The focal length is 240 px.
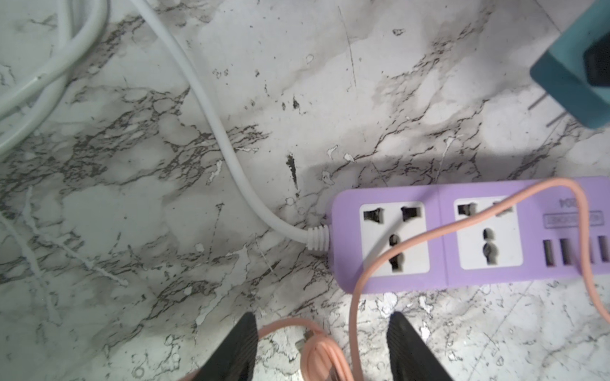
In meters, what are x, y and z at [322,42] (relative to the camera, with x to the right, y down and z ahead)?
(0.012, -0.090, 0.155)

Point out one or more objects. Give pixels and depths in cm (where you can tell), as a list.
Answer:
- pink cable (354,326)
- teal charger (582,75): 9.4 cm
- white cord (203,109)
- purple power strip (342,210): 11.8 cm

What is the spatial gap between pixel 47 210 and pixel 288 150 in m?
0.140

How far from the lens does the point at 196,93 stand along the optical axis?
0.152 metres

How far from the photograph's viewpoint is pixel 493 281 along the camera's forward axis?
0.370ft

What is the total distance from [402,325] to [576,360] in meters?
0.155

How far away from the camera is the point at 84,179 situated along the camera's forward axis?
14.8 cm

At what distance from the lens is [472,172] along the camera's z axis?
148 millimetres

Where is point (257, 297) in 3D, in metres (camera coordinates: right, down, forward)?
(-0.027, 0.058, 0.143)

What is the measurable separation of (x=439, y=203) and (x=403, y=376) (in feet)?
0.237

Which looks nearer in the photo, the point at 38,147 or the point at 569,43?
the point at 569,43

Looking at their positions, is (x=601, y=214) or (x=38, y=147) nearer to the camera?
(x=601, y=214)

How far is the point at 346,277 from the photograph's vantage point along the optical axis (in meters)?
0.115

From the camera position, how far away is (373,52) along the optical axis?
0.504 ft

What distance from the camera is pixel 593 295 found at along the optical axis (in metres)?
0.127

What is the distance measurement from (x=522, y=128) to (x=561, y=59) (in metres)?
0.066

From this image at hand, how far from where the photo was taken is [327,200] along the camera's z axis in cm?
14.7

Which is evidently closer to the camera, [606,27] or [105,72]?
[606,27]
